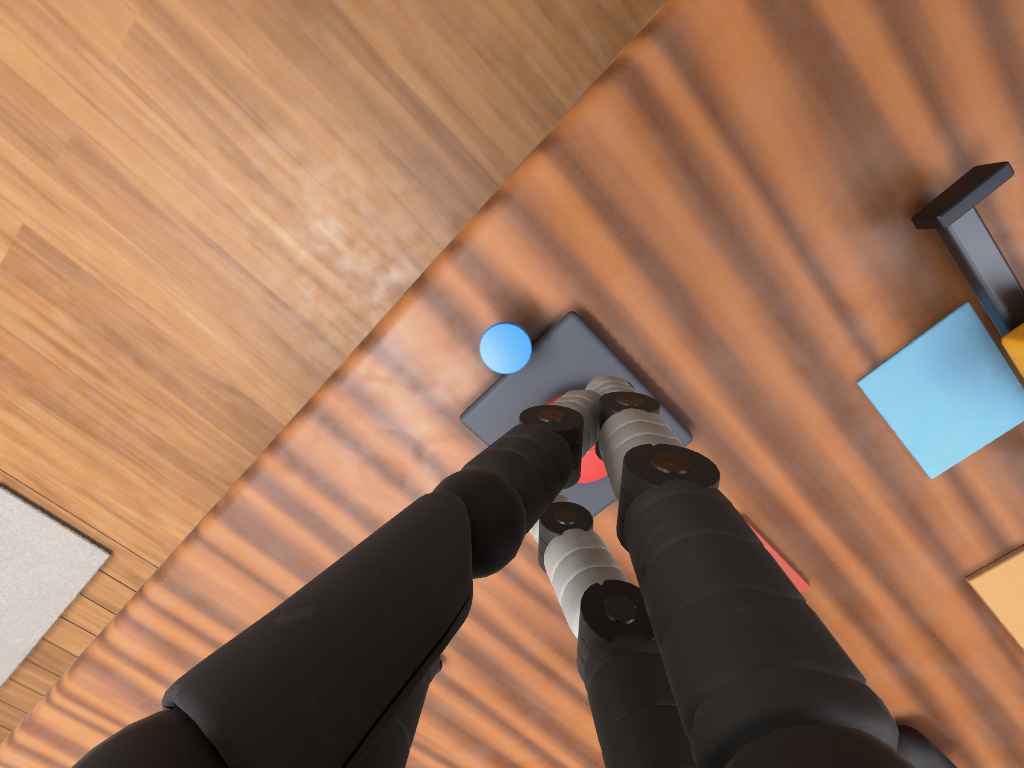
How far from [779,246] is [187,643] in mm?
586

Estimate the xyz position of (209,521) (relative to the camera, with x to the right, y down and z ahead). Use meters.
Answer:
(-0.249, 0.113, 0.339)

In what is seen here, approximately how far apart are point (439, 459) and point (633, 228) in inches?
8.29

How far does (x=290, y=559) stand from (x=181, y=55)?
108.0cm

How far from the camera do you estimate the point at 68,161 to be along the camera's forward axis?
36.02 inches

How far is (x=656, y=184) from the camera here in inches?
9.81

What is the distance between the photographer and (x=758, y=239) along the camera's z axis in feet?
0.850

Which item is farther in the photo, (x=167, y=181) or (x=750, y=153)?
(x=167, y=181)

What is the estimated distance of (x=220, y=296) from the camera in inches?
39.80

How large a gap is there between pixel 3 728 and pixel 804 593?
9.005ft

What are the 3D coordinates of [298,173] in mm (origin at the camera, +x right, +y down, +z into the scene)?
(-475, -468, 918)

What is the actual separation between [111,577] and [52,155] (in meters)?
1.220

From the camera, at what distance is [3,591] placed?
1317 mm

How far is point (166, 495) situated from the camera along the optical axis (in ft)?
3.960

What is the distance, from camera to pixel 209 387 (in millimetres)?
1092

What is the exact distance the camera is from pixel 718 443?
30.7 centimetres

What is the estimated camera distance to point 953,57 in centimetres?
22.6

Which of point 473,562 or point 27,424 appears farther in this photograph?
point 27,424

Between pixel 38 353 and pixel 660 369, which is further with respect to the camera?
pixel 38 353

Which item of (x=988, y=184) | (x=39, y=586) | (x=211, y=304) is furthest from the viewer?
(x=39, y=586)

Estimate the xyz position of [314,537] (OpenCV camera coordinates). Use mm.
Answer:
(-163, 127, 340)

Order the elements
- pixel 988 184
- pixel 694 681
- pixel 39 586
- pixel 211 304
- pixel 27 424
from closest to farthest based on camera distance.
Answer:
pixel 694 681 → pixel 988 184 → pixel 211 304 → pixel 27 424 → pixel 39 586

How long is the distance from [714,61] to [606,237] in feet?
0.347
